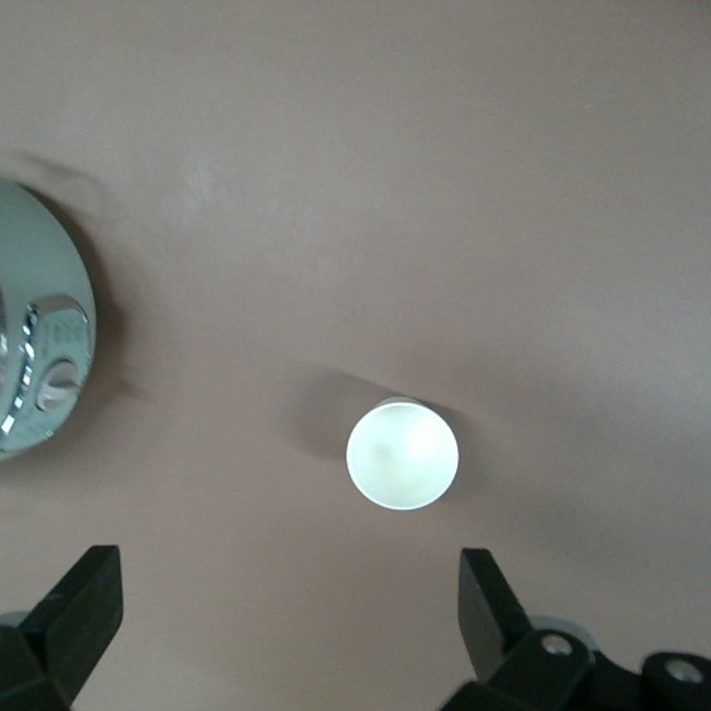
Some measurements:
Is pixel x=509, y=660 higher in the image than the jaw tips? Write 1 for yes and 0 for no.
0

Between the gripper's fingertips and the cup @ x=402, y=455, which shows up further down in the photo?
the gripper's fingertips

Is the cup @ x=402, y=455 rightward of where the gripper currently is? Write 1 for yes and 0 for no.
1

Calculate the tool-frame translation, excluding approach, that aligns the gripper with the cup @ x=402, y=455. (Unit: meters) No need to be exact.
0.07 right and 0.03 down

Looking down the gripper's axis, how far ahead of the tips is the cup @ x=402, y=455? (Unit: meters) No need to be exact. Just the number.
0.26

